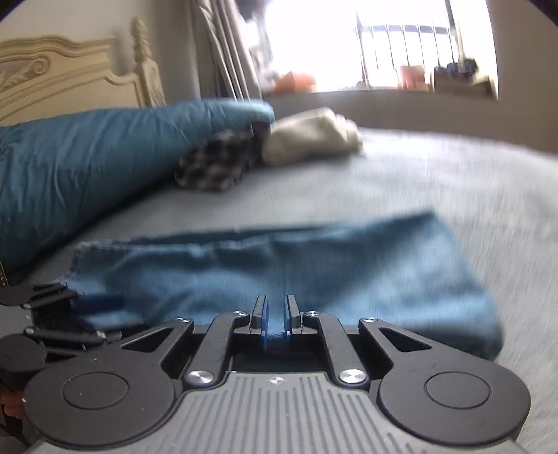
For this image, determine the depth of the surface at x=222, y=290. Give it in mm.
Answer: Depth: 218 millimetres.
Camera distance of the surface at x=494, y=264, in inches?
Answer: Looks like 7.8 inches.
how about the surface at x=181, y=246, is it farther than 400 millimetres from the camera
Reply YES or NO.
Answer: NO
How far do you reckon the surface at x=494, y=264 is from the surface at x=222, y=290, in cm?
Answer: My estimate is 26.8 centimetres.
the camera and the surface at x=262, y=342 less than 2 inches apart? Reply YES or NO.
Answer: NO
